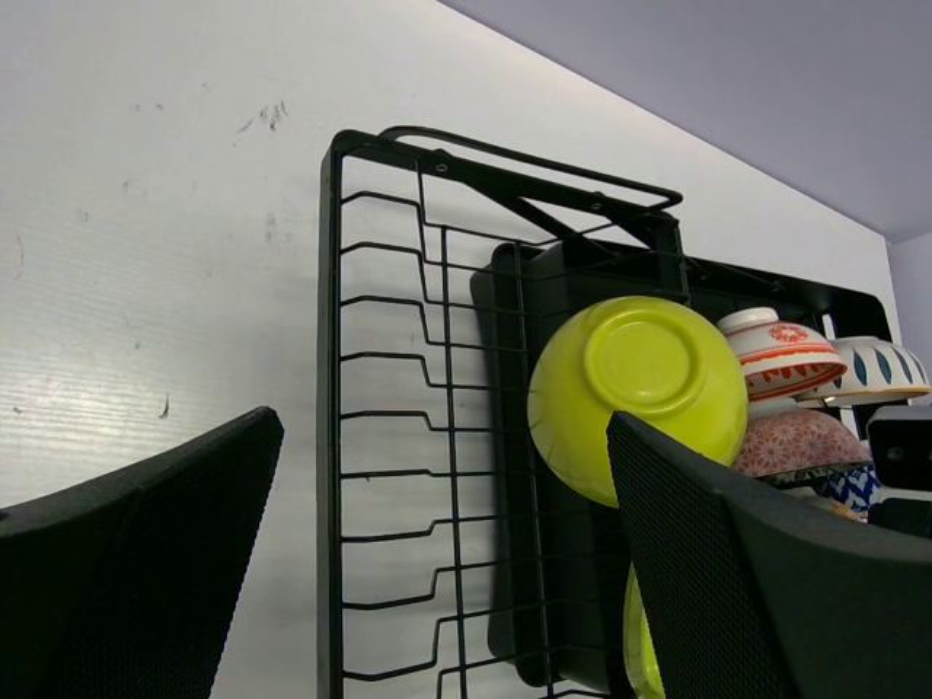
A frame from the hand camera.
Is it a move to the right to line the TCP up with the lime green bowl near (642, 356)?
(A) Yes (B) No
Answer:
A
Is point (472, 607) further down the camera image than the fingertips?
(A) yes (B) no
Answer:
A
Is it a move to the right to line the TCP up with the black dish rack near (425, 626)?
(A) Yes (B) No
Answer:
B
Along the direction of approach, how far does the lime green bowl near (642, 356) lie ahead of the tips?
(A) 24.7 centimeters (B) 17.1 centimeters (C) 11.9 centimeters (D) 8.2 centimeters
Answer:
D
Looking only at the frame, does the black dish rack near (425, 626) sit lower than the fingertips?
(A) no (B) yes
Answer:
B
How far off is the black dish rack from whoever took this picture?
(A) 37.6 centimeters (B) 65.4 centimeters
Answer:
A
